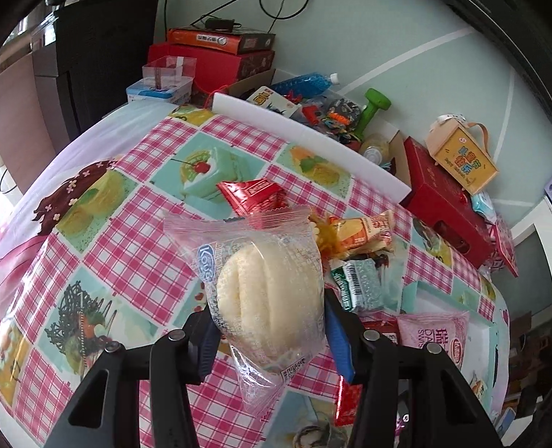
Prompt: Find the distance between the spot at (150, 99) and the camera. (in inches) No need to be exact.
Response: About 15 in from the camera.

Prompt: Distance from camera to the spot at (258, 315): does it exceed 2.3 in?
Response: Yes.

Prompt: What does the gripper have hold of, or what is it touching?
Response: A clear plastic bag with something round and pale inside

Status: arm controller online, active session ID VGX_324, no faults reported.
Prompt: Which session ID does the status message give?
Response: The active session ID is VGX_324.

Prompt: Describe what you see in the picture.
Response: A black two-fingered gripper is over a table with a pink checked, fruit-patterned cloth, with a clear plastic bag of something round and pale, several colourful packets and a white box in view, and boxes and other clutter along the back.

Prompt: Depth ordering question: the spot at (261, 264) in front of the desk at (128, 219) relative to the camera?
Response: Yes.

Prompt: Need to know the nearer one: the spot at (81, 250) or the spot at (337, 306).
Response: It's the spot at (337, 306).

